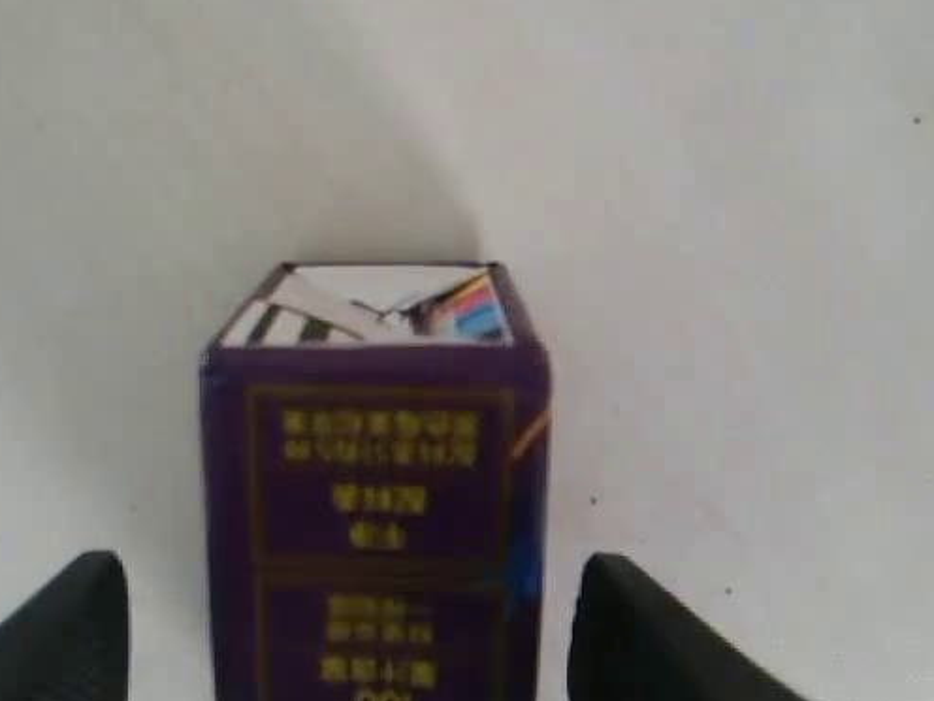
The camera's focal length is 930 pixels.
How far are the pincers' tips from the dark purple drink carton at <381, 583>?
32 millimetres

